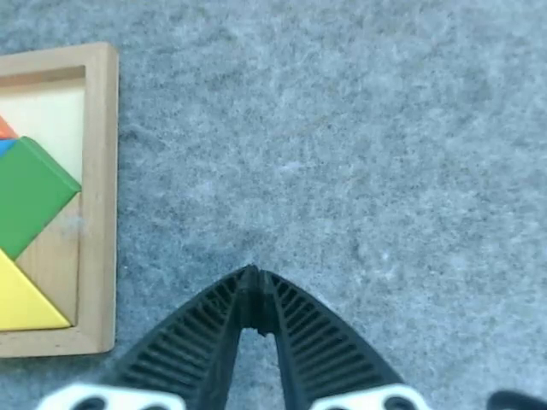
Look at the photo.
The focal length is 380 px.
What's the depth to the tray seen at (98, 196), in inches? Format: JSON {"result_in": 5.7}
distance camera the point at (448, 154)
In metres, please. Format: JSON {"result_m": 0.141}
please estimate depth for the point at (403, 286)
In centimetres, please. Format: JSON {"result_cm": 13.5}
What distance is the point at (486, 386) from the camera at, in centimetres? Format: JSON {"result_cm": 12.6}
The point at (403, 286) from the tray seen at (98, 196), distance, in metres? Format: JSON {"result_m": 0.116}
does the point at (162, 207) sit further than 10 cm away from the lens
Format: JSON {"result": true}
